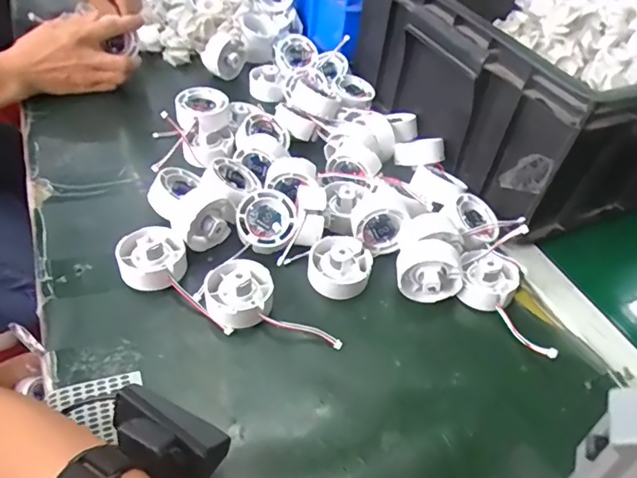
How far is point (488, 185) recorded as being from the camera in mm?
515

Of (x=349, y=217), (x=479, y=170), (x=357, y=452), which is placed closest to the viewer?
(x=357, y=452)

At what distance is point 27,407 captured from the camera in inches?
11.41

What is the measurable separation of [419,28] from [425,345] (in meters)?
0.327

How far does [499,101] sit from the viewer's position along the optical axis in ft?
1.618

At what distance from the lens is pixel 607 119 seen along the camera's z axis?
0.407 m

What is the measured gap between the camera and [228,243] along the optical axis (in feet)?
1.574

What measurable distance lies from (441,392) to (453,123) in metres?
0.328

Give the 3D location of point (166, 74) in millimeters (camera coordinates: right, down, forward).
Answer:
(-204, -221, 685)

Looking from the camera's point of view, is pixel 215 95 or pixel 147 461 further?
pixel 215 95

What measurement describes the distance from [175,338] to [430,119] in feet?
1.279

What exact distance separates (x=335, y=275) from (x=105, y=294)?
0.632ft

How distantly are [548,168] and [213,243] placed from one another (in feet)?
1.015

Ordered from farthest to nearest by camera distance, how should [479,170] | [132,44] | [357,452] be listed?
[132,44]
[479,170]
[357,452]

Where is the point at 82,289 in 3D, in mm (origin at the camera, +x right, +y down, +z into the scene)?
(-197, 42, 423)

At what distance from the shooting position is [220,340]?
0.402 m

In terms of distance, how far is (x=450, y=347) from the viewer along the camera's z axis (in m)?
0.427

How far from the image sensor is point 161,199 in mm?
462

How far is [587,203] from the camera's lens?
532 mm

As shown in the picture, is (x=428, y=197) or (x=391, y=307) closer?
(x=391, y=307)

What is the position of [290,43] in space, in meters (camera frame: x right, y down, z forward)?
(-0.037, -0.262, 0.681)

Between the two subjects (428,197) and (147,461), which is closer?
(147,461)

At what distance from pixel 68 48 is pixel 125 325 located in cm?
37.5
